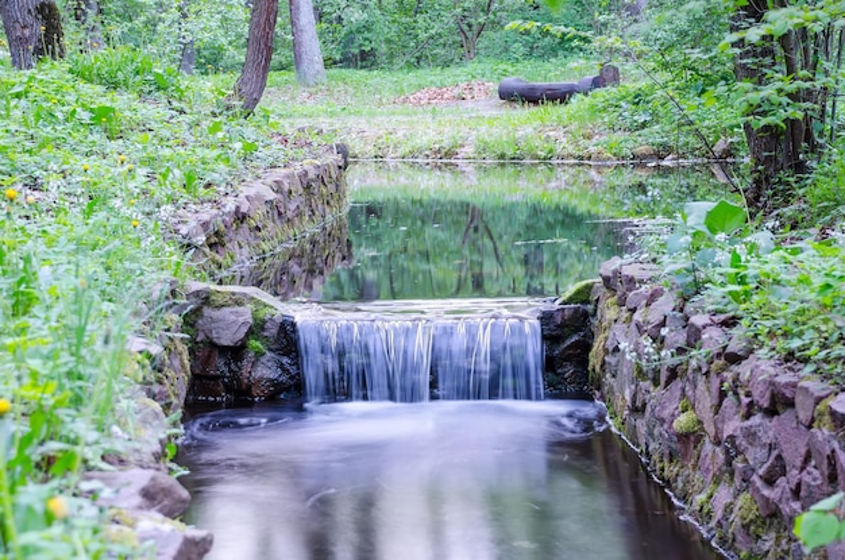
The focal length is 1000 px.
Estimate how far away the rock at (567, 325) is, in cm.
794.1
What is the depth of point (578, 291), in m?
8.039
